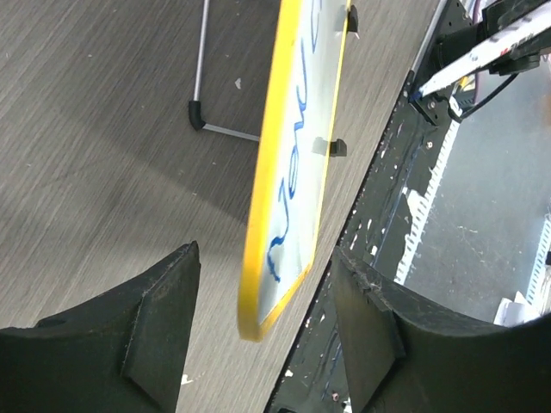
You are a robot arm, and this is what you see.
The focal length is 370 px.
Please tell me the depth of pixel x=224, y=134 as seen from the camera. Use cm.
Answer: 35.0 centimetres
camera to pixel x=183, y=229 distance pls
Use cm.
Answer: 32.7 centimetres
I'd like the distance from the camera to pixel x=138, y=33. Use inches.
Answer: 12.1 inches
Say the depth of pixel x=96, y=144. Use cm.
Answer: 28.9 centimetres
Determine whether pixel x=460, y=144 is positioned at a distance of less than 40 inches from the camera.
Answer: yes
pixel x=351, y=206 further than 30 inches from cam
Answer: no
